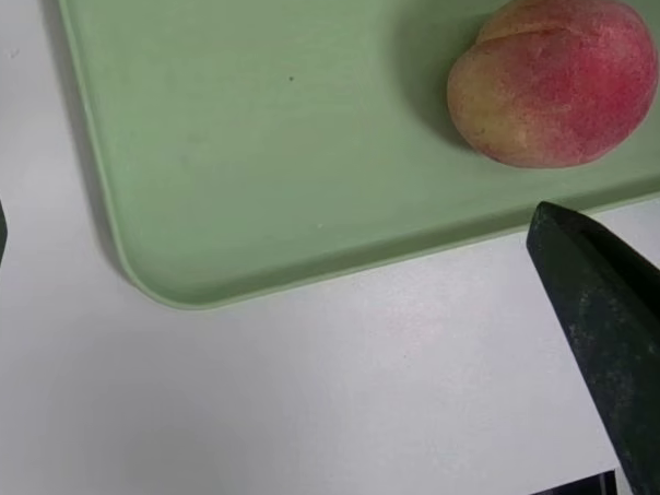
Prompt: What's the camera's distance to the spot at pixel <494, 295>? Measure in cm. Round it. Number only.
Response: 36

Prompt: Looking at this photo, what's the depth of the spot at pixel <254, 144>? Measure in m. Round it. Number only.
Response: 0.30

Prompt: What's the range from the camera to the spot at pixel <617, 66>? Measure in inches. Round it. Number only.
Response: 11

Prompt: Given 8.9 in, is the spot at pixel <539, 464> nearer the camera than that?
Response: nope

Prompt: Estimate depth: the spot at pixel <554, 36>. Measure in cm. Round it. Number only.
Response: 27

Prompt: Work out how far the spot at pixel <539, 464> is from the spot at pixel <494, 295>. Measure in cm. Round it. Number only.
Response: 10

